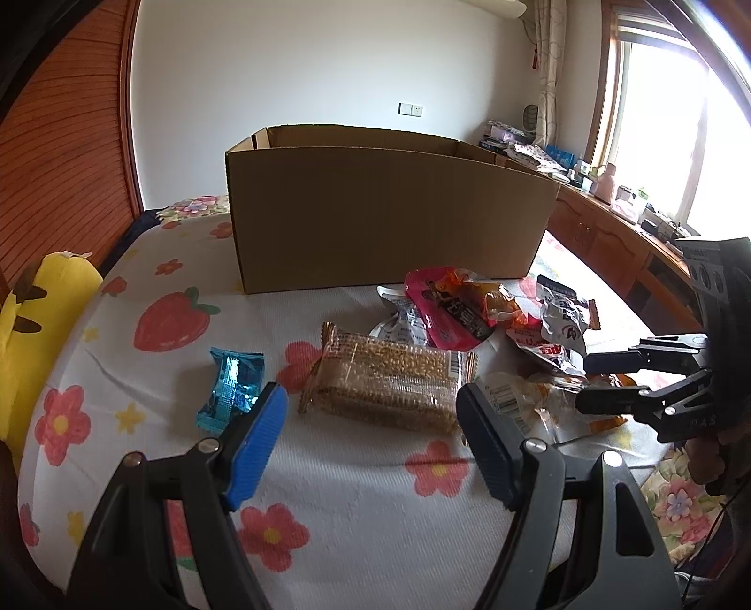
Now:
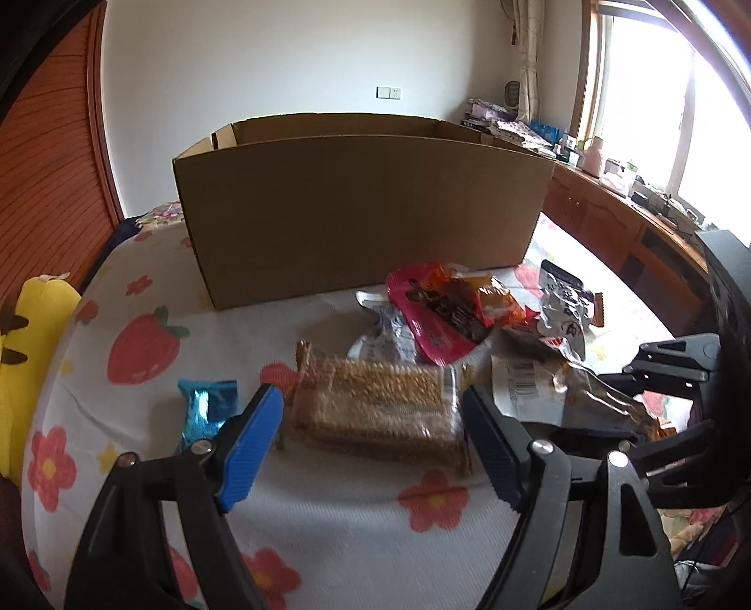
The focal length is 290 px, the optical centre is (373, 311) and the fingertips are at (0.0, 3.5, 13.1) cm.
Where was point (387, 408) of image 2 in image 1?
[401, 379]
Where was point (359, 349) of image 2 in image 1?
[378, 333]
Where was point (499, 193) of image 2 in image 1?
[510, 210]
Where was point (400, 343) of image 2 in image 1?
[413, 331]
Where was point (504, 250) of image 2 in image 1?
[511, 263]
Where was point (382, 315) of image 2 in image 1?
[399, 307]
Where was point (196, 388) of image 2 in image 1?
[228, 355]
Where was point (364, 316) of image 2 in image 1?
[383, 308]
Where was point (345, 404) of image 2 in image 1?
[365, 373]
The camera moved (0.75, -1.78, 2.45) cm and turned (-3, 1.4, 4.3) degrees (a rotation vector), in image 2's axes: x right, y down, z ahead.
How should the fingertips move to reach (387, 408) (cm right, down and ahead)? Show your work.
Match in image 1: (401, 379)
Lens distortion: small
With the camera's turn undone = (401, 379) rotated by (3, -1.4, -4.3) degrees = (398, 361)
Parallax in y = 361 - 408 = -47 px
Pixels from centre = 361 - 311 = 50 px
Depth = (focal length × move down - pixels from centre × move ahead) / parallax = (290 × (-1.78) - 50 × 2.45) / (-47) = (-516.2 - 122.5) / (-47) = -638.7 / (-47) = 13.6 cm
Right of the camera ≈ 0.7 cm
Down from the camera ≈ 4.7 cm
From the fingertips = (right, down, depth) - fingertips = (0.7, 4.7, 13.6) - (0.0, 3.5, 13.1) = (0.7, 1.2, 0.5) cm
Between the fingers? maybe
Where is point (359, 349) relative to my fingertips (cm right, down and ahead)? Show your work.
Match in image 1: (378, 333)
Lens distortion: small
With the camera's turn undone = (378, 333) rotated by (3, -1.4, -4.3) degrees = (372, 318)
Parallax in y = 318 - 349 = -31 px
Pixels from centre = 318 - 311 = 7 px
Depth = (focal length × move down - pixels from centre × move ahead) / parallax = (290 × (-1.78) - 7 × 2.45) / (-31) = (-516.2 - 17.15) / (-31) = -533.35 / (-31) = 17.2 cm
Right of the camera = (x - centre x) × depth / focal length = (359 - 373) × 17.2 / 290 = -0.8 cm
Down from the camera = (y - centre y) × depth / focal length = (349 - 311) × 17.2 / 290 = 2.3 cm
From the fingertips = (right, down, depth) - fingertips = (-0.8, 2.3, 17.2) - (0.0, 3.5, 13.1) = (-0.8, -1.2, 4.1) cm
Between the fingers? no
